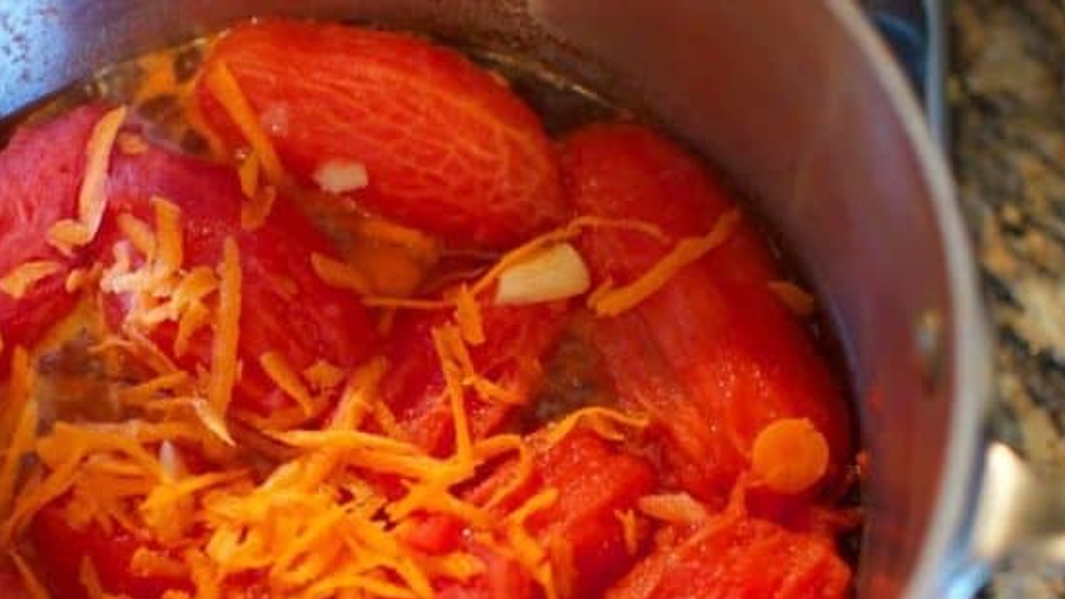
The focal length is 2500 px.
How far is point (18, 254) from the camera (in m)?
0.40
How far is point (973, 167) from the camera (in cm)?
41.5
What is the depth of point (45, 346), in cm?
40.1
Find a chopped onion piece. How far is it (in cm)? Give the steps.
Pixel: (544, 277)
Endpoints: (495, 292), (582, 265)
Size in pixels = √((582 − 495)² + (292 − 265)²) = 91 px
Physical size ≈ 1.5 cm
Depth = focal length × physical size / size in pixels = 2500 × 1.5 / 91 = 41.2 cm
